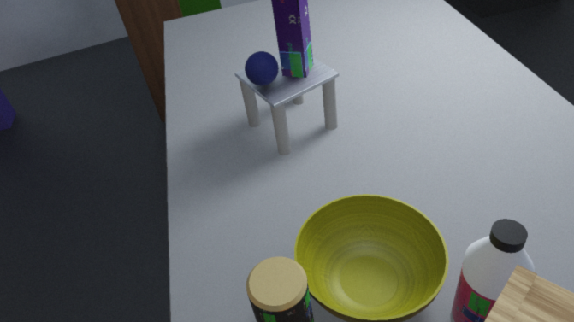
Straight-line distance, the bottle at (488, 274) to the bowl at (371, 259): 19.4 cm.
Straight-line distance, the can at (281, 306) to the ball at (261, 68): 39.7 cm.
Straight-line distance, pixel (15, 0) to pixel (374, 231): 249.4 cm.
Straight-line distance, pixel (352, 219) to pixel (127, 13): 133.7 cm.
Straight-line distance, pixel (352, 319) to pixel (272, 69): 40.5 cm.
